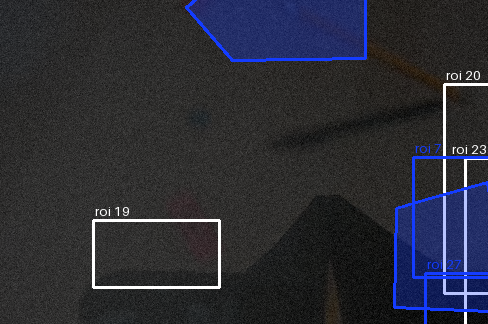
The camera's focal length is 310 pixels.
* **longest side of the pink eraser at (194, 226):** 5.4cm.
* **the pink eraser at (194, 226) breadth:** 2.1cm.
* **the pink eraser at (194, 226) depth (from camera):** 21.3cm.
